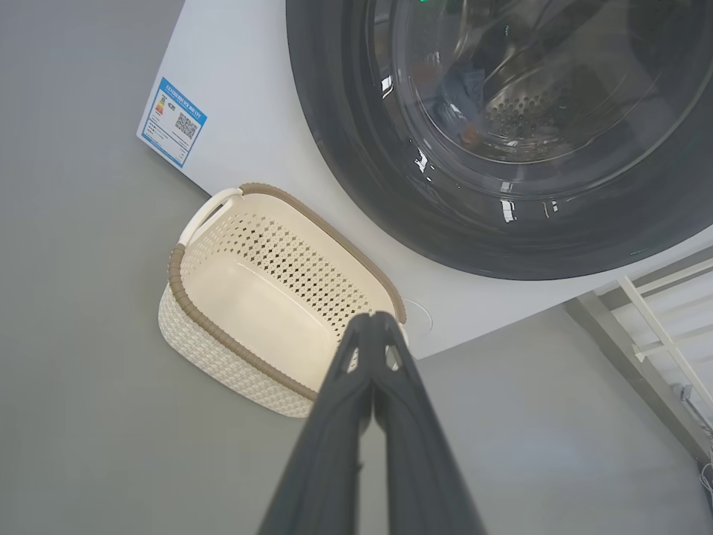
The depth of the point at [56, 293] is 0.392 meters.
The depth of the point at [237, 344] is 0.335 meters.
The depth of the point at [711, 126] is 0.281 meters.
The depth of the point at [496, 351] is 0.915 meters.
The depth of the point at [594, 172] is 0.356 meters.
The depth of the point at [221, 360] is 0.372 meters.
